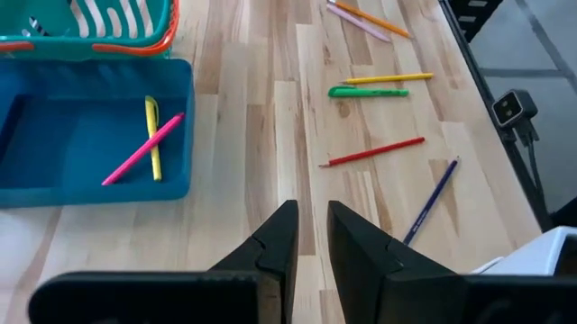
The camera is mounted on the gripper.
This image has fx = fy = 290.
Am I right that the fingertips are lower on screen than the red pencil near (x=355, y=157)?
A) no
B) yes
B

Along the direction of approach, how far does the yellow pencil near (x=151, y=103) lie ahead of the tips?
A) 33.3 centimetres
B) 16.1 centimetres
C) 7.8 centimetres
A

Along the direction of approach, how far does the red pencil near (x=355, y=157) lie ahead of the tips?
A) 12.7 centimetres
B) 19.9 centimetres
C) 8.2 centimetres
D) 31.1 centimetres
D

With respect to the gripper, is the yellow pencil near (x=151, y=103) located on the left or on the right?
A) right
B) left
B

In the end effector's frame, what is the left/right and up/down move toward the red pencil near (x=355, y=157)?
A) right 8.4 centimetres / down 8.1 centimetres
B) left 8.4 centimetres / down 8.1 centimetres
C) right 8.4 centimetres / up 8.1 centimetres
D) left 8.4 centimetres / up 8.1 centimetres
A

